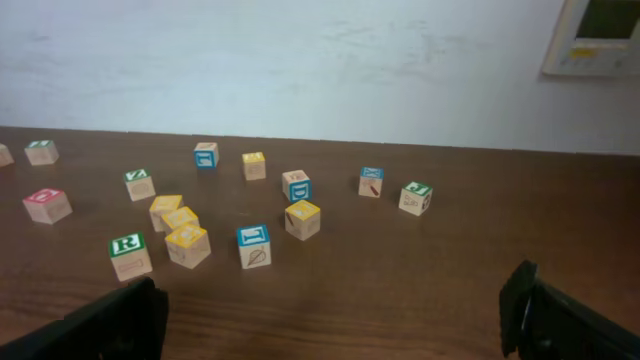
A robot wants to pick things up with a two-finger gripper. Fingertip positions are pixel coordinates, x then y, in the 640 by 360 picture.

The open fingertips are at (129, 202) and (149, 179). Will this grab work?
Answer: Yes

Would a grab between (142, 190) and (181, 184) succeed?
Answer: No

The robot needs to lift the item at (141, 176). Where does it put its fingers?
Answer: [[112, 195], [167, 186]]

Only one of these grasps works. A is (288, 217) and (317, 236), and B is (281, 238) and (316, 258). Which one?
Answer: A

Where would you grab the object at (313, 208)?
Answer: [[282, 234], [322, 220]]

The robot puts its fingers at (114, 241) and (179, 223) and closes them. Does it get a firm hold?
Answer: No

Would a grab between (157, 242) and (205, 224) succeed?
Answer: Yes

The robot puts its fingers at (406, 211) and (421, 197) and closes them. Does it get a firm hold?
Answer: Yes

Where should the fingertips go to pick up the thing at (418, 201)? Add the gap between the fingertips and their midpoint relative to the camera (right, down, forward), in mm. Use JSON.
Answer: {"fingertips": [[384, 196], [441, 218]], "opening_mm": 80, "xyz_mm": [124, 37, 425]}

